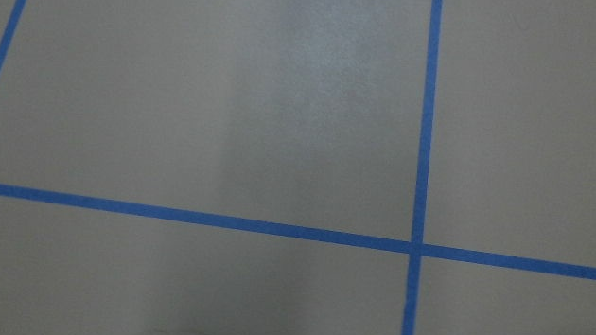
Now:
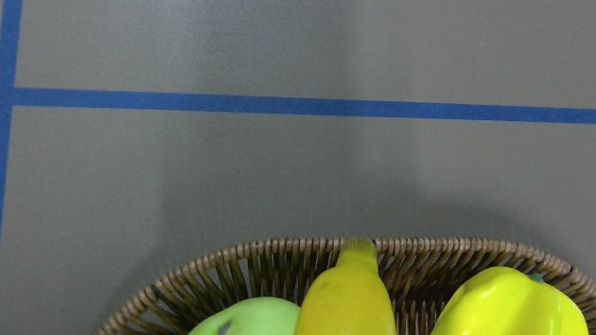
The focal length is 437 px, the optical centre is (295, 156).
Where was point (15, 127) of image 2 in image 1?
[425, 272]
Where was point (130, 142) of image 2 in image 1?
[498, 291]
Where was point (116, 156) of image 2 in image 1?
[490, 301]
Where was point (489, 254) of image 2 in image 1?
out of view
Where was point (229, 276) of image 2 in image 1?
out of view
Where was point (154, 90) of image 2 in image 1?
[514, 256]
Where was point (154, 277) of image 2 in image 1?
out of view
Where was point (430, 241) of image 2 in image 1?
out of view
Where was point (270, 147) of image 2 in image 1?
[595, 306]
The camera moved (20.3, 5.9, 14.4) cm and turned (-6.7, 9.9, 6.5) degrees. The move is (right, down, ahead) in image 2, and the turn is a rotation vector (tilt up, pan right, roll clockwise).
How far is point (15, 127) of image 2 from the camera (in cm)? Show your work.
Same point in image 1: (425, 272)
Lens distortion: small
With the camera's turn undone = (425, 272) rotated by (6.7, -9.9, -6.5) degrees = (353, 205)
Shift in x = 353 - 15 = 338 px
Pixels from centre = 353 - 295 = 58 px
Depth = (focal length × move right - pixels from centre × move ahead) / shift = (437 × 20.3 - 58 × 14.4) / 338 = (8871.1 - 835.2) / 338 = 8035.9 / 338 = 23.8 cm
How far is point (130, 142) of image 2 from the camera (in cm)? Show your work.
Same point in image 1: (498, 291)
Lens distortion: small
With the camera's turn undone = (498, 291) rotated by (6.7, -9.9, -6.5) degrees = (418, 213)
Shift in x = 418 - 130 = 288 px
Pixels from centre = 418 - 295 = 123 px
Depth = (focal length × move right - pixels from centre × move ahead) / shift = (437 × 20.3 - 123 × 14.4) / 288 = (8871.1 - 1771.2) / 288 = 7099.9 / 288 = 24.7 cm
